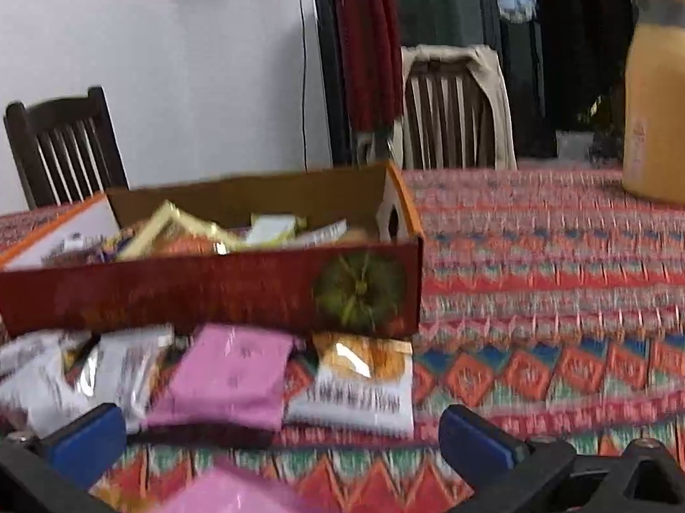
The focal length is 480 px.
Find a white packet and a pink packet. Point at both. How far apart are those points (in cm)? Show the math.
White packet: at (345, 400), depth ≈ 24.2 cm
Pink packet: at (229, 377), depth ≈ 26.3 cm
Offset in the image plane ≈ 6.2 cm
Depth offset = 26.3 - 24.2 = 2.1 cm
Distance = sqrt(offset in the image plane^2 + depth offset^2) = sqrt(6.2^2 + 2.1^2) = 6.5 cm
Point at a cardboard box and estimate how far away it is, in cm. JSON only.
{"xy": [355, 287], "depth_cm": 29.5}
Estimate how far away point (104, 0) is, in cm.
124.6
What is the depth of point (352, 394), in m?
0.244
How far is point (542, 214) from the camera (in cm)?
50.0
